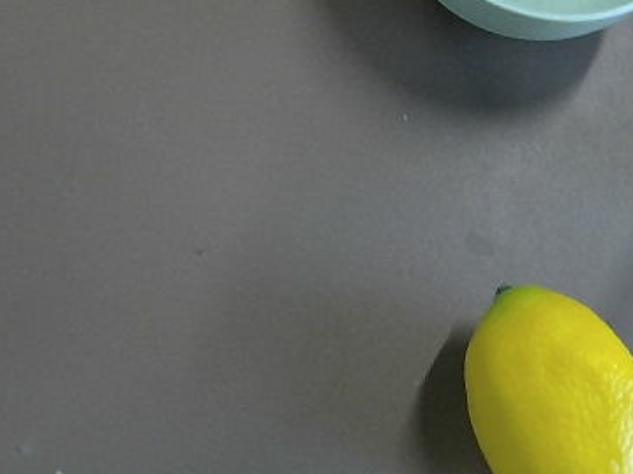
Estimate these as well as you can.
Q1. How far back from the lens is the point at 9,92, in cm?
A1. 33.6 cm.

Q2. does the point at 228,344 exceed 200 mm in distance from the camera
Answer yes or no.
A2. Yes.

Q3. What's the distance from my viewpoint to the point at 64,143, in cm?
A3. 33.3 cm.

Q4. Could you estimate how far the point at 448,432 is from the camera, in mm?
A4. 314 mm.

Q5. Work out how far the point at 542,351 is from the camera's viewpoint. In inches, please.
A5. 10.6 in.

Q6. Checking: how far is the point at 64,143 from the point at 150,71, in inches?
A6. 1.8 in.

